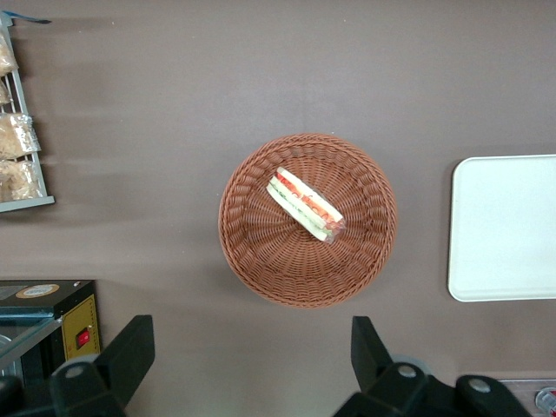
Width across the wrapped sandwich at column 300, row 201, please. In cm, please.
5.2 centimeters or so.
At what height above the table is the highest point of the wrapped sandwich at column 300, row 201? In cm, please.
It reaches 13.4 centimeters.
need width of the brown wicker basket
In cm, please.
I'd estimate 29.1 centimeters.
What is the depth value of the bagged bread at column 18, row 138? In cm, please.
That's 54.4 centimeters.
